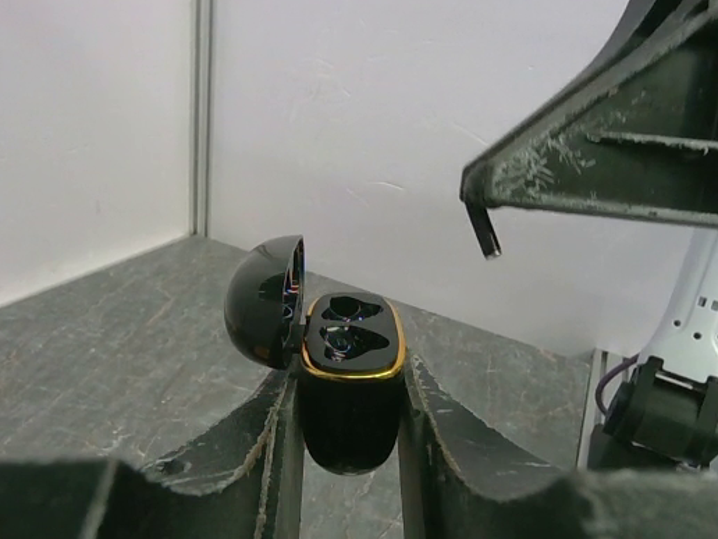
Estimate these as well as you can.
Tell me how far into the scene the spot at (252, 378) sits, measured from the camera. The spot at (252, 378) sits about 0.627 metres away.
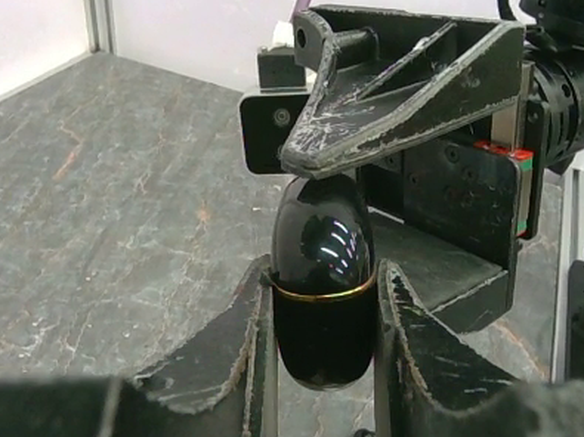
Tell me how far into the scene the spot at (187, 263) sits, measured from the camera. The spot at (187, 263) sits about 0.560 metres away.
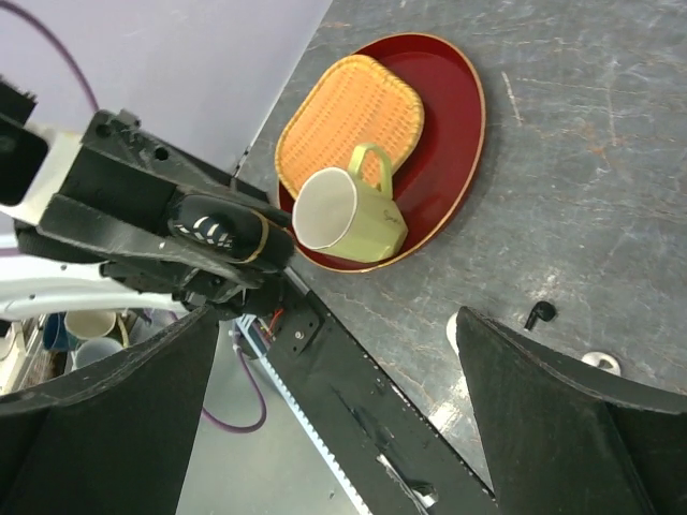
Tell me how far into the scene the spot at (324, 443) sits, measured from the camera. The spot at (324, 443) sits about 0.488 metres away.
